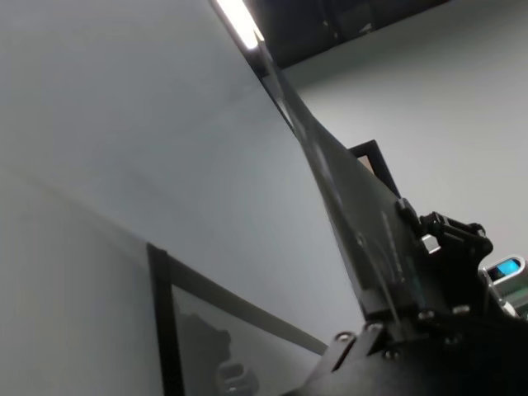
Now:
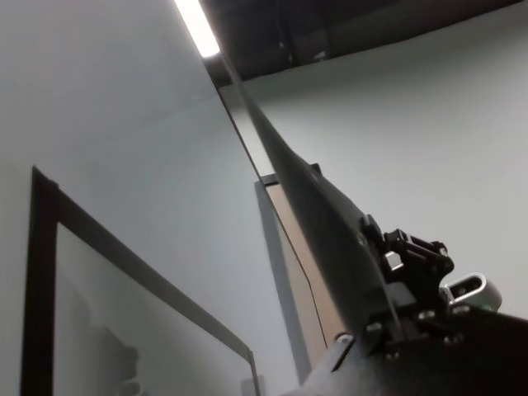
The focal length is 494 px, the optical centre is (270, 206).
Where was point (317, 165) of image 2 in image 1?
[373, 142]
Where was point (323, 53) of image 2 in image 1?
[369, 25]
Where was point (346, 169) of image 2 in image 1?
[405, 142]
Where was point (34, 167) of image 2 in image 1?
[148, 243]
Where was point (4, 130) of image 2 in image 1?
[124, 220]
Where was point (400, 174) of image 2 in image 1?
[462, 140]
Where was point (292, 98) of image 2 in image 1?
[341, 76]
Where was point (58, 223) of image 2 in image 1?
[172, 285]
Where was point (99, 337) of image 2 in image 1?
[213, 372]
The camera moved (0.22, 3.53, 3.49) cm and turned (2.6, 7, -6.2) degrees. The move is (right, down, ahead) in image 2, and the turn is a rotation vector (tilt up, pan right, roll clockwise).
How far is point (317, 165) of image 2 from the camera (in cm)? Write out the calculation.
In image 1: (373, 142)
Lens distortion: small
Without the rotation = (373, 142) rotated by (-2.6, -7, 6.2) degrees = (316, 174)
Shift in y = 174 - 165 = 9 px, too small to triangulate
Depth ≈ 220.1 cm
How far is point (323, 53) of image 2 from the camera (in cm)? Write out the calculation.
In image 1: (369, 25)
Lens distortion: small
Without the rotation = (369, 25) rotated by (-2.6, -7, 6.2) degrees = (324, 61)
Shift in y = 61 - 53 = 8 px, too small to triangulate
Depth ≈ 249.7 cm
